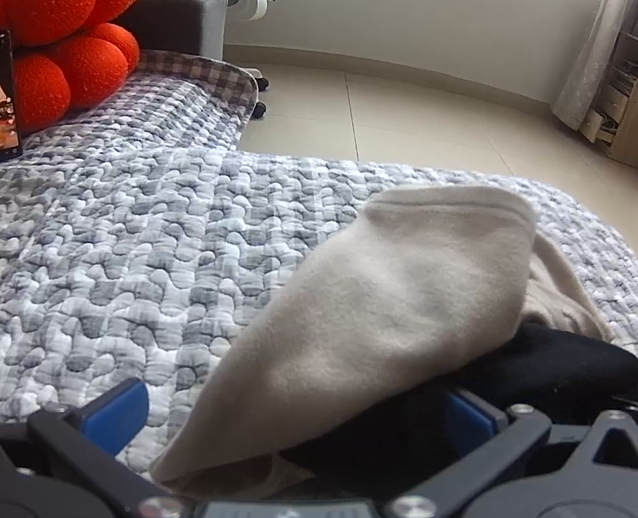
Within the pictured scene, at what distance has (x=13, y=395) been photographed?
0.188m

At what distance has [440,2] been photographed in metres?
1.909

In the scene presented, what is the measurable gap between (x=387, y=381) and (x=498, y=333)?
0.139 ft

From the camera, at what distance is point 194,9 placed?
0.636 m

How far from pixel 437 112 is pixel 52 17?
175.9cm

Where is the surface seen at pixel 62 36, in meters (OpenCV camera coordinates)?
(-0.337, -0.307, 0.453)

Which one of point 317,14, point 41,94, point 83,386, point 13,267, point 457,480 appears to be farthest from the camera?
point 317,14

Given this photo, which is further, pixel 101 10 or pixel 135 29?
pixel 135 29

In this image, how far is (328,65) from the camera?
2142 mm

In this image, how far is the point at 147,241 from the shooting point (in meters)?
0.302

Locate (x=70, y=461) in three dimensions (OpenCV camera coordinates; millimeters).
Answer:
(-47, 38, 66)

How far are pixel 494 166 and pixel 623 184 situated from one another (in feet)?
2.906

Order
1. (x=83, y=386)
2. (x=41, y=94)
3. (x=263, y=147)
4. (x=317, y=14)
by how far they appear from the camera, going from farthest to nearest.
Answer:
(x=317, y=14) > (x=263, y=147) > (x=41, y=94) > (x=83, y=386)

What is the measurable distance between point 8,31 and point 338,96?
5.295 feet

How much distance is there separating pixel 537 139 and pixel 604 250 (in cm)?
178.8

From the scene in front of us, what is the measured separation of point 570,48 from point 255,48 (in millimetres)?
1789

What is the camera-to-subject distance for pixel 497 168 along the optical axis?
1522mm

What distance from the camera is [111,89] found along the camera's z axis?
523 millimetres

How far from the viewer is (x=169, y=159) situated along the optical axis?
0.389 meters

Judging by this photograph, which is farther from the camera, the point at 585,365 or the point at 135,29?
the point at 135,29

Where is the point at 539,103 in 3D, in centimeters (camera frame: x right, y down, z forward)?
(130.8, -91.8, 219.8)

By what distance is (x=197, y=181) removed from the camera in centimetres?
36.7

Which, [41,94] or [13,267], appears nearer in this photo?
[13,267]
